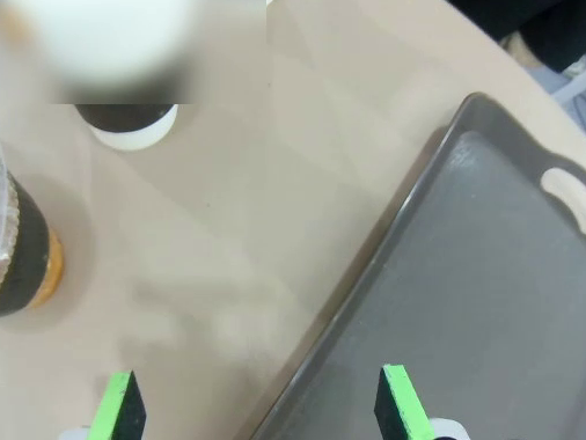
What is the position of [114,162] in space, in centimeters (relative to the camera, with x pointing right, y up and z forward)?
(-11.5, 3.8, 25.1)

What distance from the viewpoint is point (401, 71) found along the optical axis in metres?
0.319

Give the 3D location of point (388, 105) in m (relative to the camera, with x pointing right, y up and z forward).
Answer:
(0.072, 0.088, 0.308)

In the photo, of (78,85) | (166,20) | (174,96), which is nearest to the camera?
(166,20)

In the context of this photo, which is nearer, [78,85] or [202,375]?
[78,85]

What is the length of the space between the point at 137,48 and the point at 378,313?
0.210 meters

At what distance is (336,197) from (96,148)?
163 millimetres

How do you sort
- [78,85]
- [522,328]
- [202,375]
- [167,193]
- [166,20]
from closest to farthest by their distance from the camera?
1. [166,20]
2. [78,85]
3. [202,375]
4. [167,193]
5. [522,328]

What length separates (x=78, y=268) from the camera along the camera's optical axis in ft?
0.761

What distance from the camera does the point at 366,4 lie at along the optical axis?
0.329m

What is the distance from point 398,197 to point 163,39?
196 millimetres

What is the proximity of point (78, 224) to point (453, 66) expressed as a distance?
12.66 inches

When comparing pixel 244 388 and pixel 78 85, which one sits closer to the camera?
pixel 78 85

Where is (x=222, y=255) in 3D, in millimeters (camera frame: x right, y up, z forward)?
(-43, -21, 255)

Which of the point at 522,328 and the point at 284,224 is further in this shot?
the point at 522,328

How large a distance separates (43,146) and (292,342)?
8.19 inches

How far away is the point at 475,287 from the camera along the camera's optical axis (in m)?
0.288

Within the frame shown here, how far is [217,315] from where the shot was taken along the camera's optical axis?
245 mm

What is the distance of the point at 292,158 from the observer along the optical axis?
280 mm

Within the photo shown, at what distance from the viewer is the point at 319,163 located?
28.3 centimetres

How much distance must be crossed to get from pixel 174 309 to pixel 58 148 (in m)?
0.131

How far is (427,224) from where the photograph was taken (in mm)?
289

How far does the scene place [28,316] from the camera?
0.713 ft
